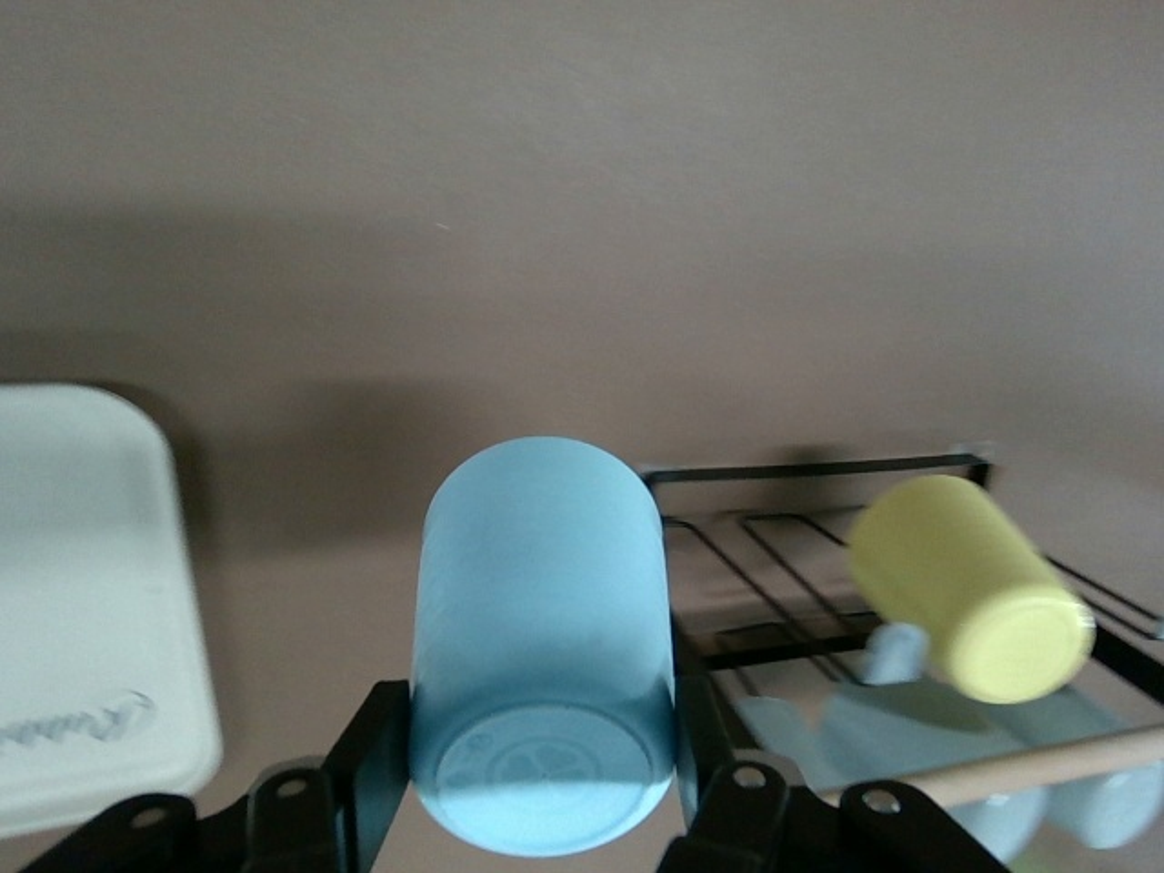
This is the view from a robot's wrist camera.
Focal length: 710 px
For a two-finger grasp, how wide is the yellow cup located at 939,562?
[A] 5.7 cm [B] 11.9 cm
A
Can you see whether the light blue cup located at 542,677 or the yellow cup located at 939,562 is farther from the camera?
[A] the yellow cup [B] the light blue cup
A
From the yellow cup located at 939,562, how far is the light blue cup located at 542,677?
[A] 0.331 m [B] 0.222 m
B
